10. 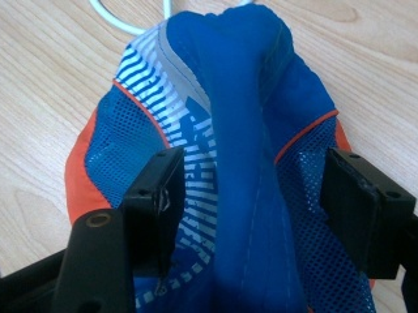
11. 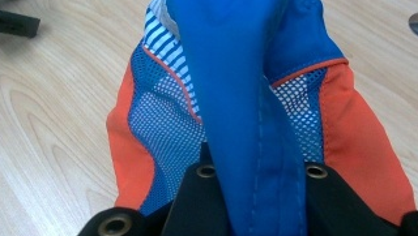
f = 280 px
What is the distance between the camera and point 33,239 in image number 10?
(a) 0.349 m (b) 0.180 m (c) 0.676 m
b
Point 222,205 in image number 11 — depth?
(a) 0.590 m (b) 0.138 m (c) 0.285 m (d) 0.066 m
d
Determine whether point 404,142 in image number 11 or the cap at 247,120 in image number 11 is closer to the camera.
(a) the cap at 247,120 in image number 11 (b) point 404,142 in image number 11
a
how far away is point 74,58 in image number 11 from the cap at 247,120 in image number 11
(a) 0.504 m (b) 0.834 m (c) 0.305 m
c
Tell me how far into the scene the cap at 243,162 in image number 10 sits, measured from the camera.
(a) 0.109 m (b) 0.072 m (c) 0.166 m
b
